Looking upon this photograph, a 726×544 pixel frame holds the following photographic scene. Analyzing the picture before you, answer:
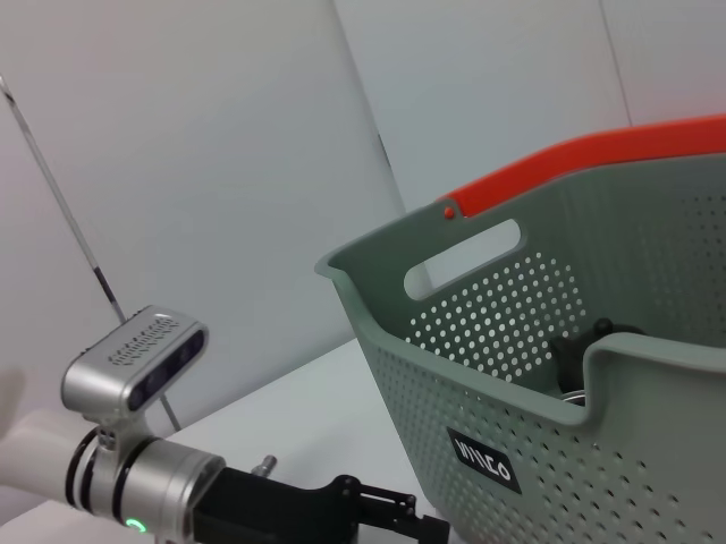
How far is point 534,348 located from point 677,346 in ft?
1.237

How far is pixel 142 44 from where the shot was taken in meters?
0.772

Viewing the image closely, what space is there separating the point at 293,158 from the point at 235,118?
0.275ft

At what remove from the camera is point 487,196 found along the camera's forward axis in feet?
1.770

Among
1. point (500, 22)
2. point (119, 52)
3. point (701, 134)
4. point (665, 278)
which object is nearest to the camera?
point (701, 134)

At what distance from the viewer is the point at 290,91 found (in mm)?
840

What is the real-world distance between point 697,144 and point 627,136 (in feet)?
0.183

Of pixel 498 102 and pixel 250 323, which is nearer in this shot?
pixel 498 102

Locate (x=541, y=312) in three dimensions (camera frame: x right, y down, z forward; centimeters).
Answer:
(14.1, 3.1, 56.6)

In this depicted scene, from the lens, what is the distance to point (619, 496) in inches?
10.24

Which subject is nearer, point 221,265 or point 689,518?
point 689,518

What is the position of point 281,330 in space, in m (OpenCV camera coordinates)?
(-0.114, 0.072, 0.885)

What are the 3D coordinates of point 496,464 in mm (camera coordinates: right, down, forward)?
(61, 92, 336)

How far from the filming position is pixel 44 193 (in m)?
0.761

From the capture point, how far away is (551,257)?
1.847 feet

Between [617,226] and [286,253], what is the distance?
17.55 inches

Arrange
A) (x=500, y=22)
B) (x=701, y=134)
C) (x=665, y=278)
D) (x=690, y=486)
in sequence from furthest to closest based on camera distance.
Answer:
(x=500, y=22) → (x=665, y=278) → (x=701, y=134) → (x=690, y=486)

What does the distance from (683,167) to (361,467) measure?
0.348m

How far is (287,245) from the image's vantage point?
2.853 feet

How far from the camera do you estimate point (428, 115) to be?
772 millimetres

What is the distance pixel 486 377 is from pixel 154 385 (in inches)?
8.63

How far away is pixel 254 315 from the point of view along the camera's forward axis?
2.853ft

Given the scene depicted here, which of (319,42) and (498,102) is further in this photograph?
(319,42)
